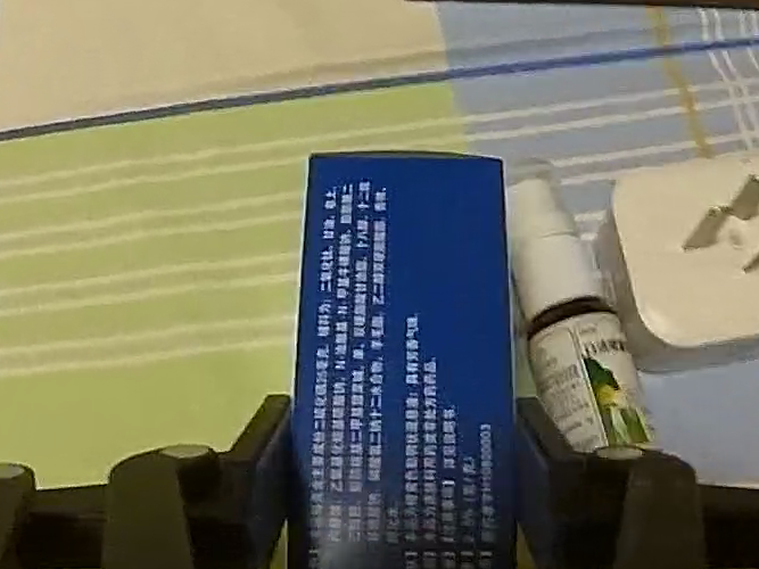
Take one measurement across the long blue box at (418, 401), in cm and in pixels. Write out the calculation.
Physical span: about 3.6 cm
Edges: (294, 401), (512, 401)
Span in pixels = 512 - 294 = 218 px
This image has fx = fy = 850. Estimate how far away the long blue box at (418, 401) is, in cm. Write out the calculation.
Depth = focal length * physical span / span in pixels = 850 * 3.6 / 218 = 14.0 cm
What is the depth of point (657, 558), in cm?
7.6
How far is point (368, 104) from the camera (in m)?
0.24
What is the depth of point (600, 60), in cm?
25.5
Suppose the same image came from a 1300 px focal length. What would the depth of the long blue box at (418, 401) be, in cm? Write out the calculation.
Depth = focal length * physical span / span in pixels = 1300 * 3.6 / 218 = 21.5 cm
